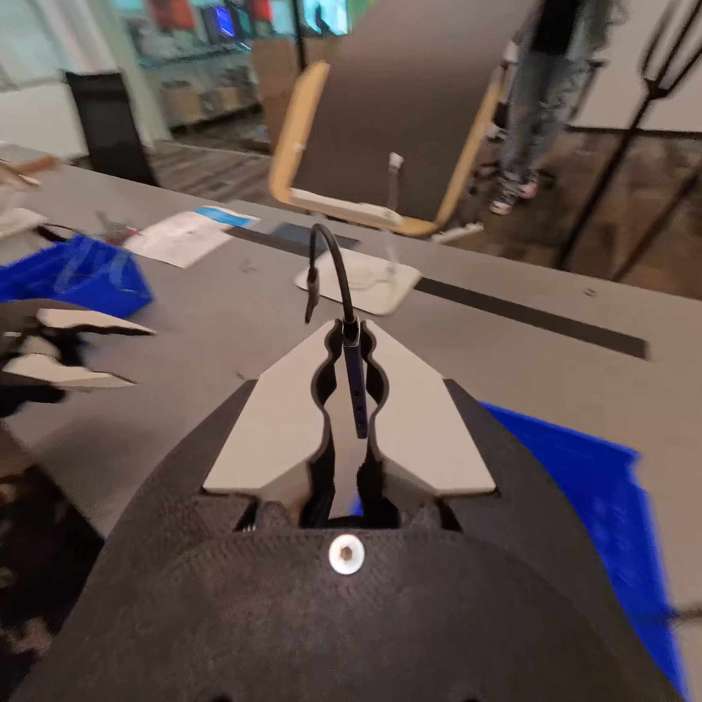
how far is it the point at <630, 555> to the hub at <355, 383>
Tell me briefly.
~25.7 centimetres
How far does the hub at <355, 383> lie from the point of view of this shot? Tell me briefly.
16.7 centimetres.
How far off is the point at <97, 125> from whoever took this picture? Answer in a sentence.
The point at <97, 125> sits about 142.3 centimetres away.
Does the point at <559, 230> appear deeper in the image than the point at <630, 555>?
Yes
